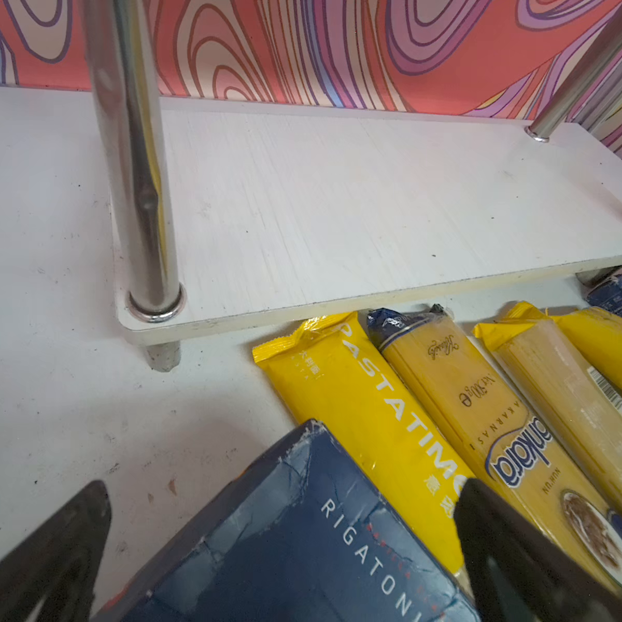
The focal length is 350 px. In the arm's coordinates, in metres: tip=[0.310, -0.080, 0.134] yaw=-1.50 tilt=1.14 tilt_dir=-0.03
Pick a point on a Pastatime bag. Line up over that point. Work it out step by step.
Pastatime bag: pixel (345, 387)
Going straight down, the gripper lands at: (248, 534)
Offset right in the picture ≈ 0.066 m
Offset up in the picture ≈ 0.083 m
Picture right, in the arm's axes = (cos(yaw), sin(yaw)) = (cos(-1.50), sin(-1.50)) = (0.071, -0.997)
Picture up, in the arm's axes = (-sin(yaw), cos(yaw)) = (0.997, 0.071)
Move = offset right × picture right + offset up × picture up = 0.066 × (0.071, -0.997) + 0.083 × (0.997, 0.071) = (0.087, -0.060) m
Target = tip + move = (0.310, -0.080) + (0.087, -0.060) = (0.397, -0.140) m
Length of the move = √(0.087² + (-0.060)²) = 0.106 m
Already lined up (within 0.02 m)? 0.106 ≥ 0.02, so no
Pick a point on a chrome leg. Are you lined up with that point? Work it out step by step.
Chrome leg: pixel (136, 161)
Going straight down, the gripper lands at: (248, 534)
Offset right in the picture ≈ -0.056 m
Offset up in the picture ≈ 0.093 m
Picture right, in the arm's axes = (cos(yaw), sin(yaw)) = (cos(-1.50), sin(-1.50)) = (0.071, -0.997)
Picture up, in the arm's axes = (-sin(yaw), cos(yaw)) = (0.997, 0.071)
Move = offset right × picture right + offset up × picture up = -0.056 × (0.071, -0.997) + 0.093 × (0.997, 0.071) = (0.089, 0.062) m
Target = tip + move = (0.310, -0.080) + (0.089, 0.062) = (0.399, -0.018) m
Length of the move = √(0.089² + 0.062²) = 0.108 m
Lined up (within 0.02 m)? 0.108 ≥ 0.02, so no
